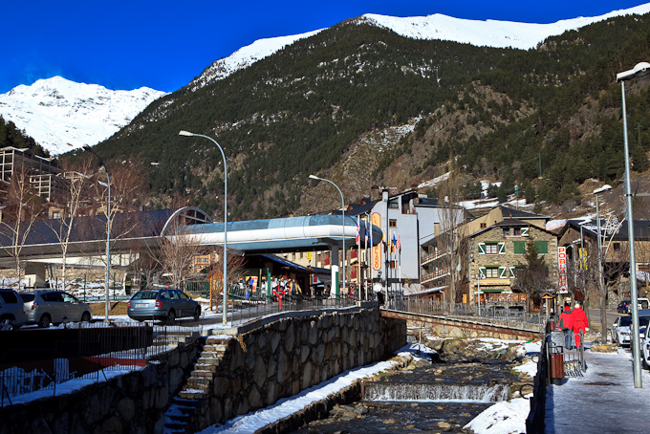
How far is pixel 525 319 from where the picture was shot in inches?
1646

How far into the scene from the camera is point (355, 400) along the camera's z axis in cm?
3209

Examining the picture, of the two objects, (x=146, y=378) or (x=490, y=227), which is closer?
(x=146, y=378)

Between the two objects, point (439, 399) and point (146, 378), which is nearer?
point (146, 378)

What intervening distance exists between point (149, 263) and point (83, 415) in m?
43.6

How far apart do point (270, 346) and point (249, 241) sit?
2660cm

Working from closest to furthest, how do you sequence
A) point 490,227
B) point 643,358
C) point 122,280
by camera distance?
point 643,358 < point 122,280 < point 490,227

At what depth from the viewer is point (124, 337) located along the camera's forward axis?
18.6 metres

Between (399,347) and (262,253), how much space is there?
14.4 meters

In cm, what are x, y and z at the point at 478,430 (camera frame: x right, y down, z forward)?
(472, 658, 2093)

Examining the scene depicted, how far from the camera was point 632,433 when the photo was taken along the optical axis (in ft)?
42.4

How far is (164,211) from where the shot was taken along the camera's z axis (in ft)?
201

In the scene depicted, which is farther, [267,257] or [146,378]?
[267,257]

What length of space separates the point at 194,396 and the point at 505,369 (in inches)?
963

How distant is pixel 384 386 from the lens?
107ft

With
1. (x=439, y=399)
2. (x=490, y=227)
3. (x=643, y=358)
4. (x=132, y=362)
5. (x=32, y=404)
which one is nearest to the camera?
(x=32, y=404)

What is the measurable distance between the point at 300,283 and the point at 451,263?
49.6 ft

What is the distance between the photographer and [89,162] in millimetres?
67517

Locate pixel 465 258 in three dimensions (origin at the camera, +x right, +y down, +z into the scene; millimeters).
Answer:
(14598, 4321, 70643)

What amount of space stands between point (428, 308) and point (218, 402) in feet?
86.5

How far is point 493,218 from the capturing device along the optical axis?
7819 centimetres

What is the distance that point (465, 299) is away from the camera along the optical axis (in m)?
71.0

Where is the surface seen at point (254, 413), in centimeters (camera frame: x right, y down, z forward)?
(-247, 690, 2367)
